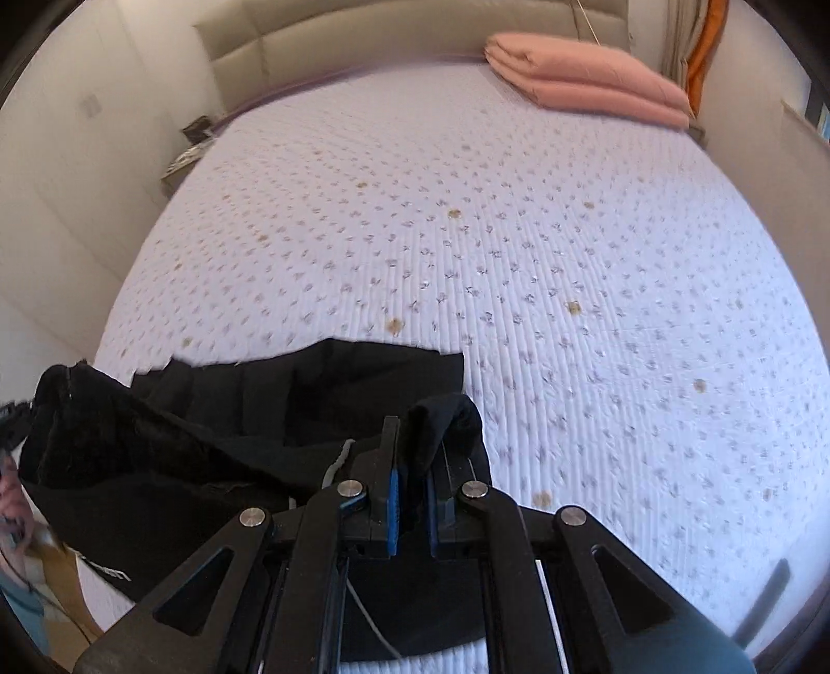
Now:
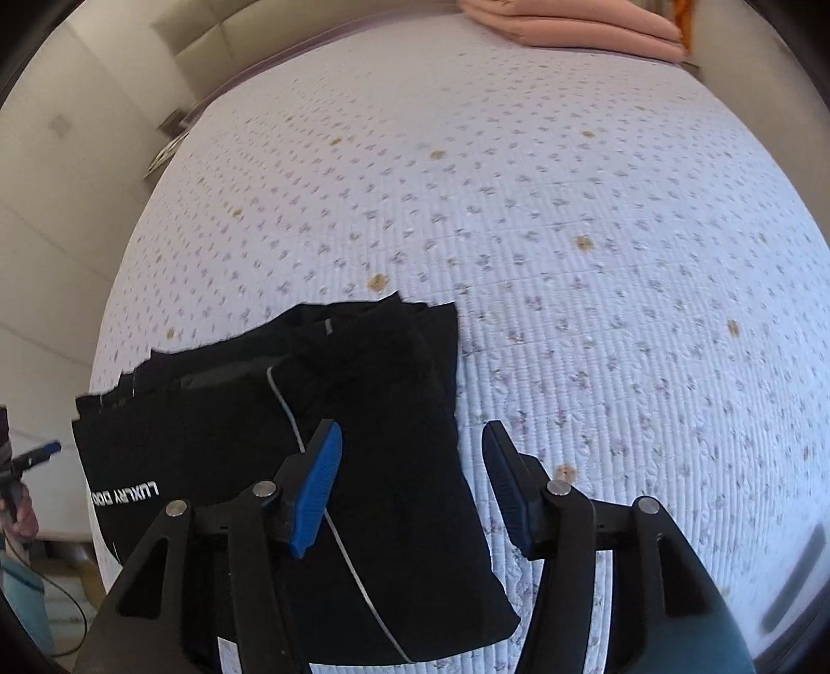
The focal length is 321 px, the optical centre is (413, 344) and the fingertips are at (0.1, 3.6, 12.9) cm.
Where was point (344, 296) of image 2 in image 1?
[363, 335]
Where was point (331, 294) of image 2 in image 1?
[351, 331]
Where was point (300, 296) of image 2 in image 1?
[322, 328]
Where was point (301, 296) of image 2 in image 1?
[323, 329]
